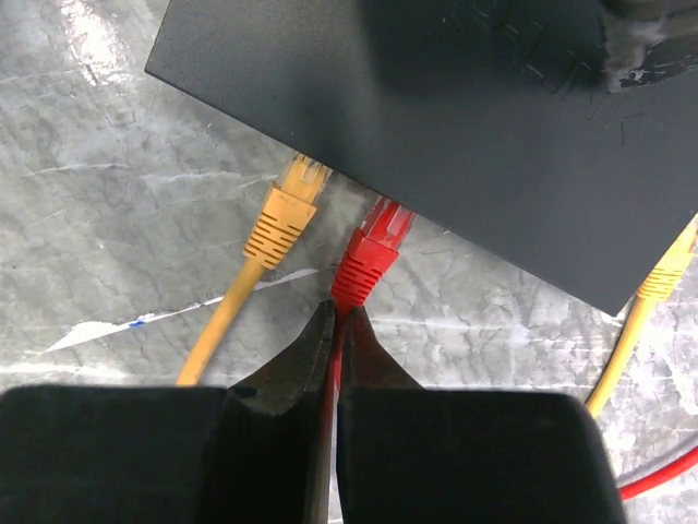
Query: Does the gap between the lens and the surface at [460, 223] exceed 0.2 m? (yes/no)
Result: no
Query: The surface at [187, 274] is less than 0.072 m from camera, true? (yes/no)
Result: no
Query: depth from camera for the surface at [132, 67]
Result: approx. 0.111 m
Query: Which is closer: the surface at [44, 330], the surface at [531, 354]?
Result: the surface at [44, 330]
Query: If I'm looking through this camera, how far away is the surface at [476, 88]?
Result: approx. 0.106 m
